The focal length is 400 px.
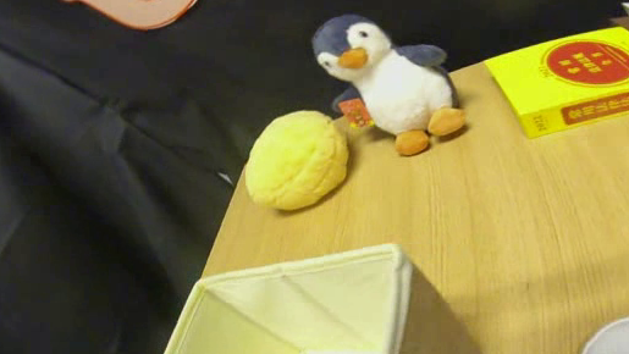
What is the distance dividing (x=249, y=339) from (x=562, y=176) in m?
0.371

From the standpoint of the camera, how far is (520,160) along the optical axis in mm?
419

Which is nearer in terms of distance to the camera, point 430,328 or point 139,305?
point 430,328

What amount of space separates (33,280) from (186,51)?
70.4 centimetres

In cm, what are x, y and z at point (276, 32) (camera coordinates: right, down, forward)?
(-5.9, -34.1, 76.5)

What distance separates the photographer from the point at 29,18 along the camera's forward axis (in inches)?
31.05

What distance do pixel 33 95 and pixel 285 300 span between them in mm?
991

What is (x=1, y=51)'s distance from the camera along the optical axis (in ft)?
2.738

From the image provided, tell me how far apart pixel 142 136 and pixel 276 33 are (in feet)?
1.641

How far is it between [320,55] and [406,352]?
0.441 m

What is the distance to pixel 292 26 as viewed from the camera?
29.26 inches

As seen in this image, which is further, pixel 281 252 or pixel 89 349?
pixel 89 349

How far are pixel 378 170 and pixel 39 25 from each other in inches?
36.70

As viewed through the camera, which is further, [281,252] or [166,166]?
[166,166]

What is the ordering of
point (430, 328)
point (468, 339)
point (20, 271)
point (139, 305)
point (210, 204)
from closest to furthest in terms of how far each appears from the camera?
point (430, 328)
point (468, 339)
point (20, 271)
point (139, 305)
point (210, 204)

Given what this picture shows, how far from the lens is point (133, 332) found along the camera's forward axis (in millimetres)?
868

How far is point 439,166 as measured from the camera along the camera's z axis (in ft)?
1.623

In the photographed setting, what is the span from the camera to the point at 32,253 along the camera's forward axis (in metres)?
0.761

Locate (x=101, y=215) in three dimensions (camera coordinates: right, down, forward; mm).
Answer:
(-567, 94, 973)

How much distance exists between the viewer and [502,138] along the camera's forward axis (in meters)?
0.462

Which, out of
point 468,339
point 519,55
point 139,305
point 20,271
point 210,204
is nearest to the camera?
point 468,339

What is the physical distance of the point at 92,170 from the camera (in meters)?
0.955

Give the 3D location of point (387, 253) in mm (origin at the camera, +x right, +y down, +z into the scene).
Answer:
(38, 43, 202)
